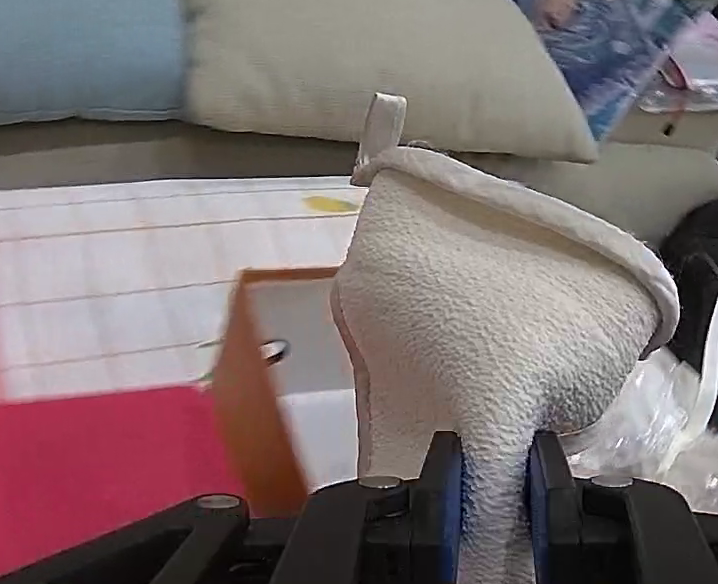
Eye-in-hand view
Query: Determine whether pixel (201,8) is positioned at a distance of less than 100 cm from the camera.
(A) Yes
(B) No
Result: A
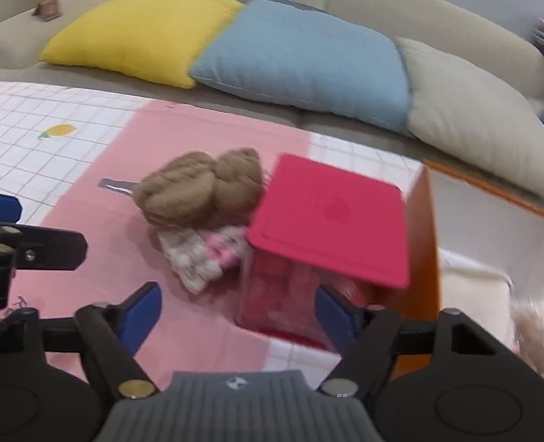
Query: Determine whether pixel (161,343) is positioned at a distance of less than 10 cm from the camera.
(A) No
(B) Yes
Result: A
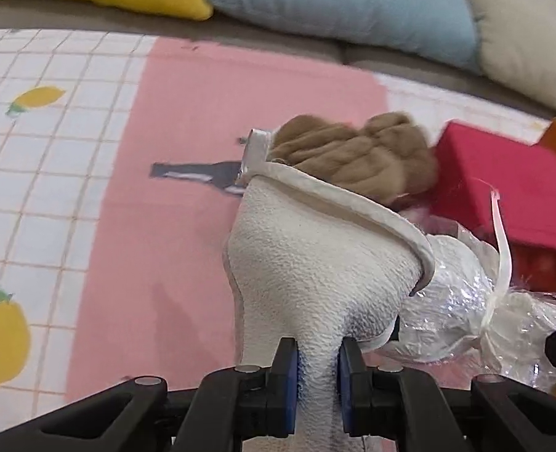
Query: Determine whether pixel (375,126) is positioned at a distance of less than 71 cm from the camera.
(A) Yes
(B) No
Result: A
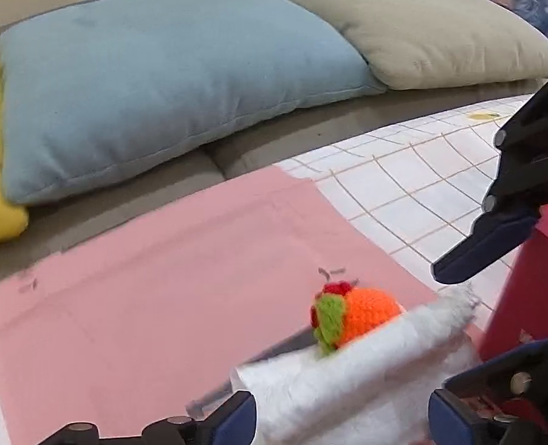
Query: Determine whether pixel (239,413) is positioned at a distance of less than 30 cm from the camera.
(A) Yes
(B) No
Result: A
